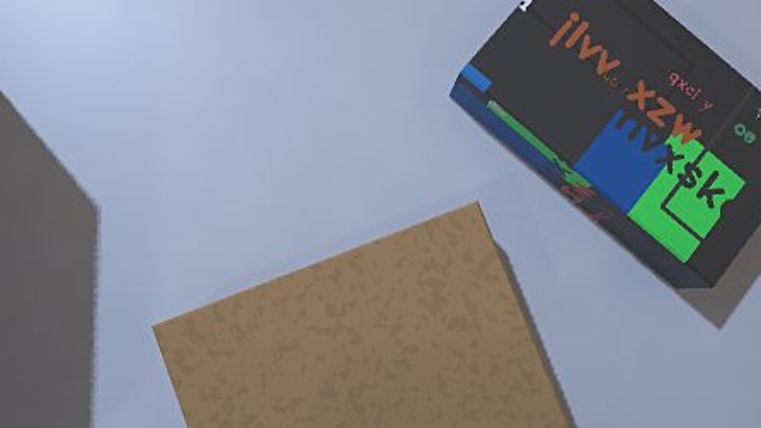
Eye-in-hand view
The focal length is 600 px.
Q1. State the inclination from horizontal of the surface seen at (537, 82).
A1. ~0°

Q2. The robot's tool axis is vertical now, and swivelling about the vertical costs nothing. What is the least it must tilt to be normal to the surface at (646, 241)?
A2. ~89°

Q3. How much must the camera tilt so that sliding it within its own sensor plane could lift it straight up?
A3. ~82°

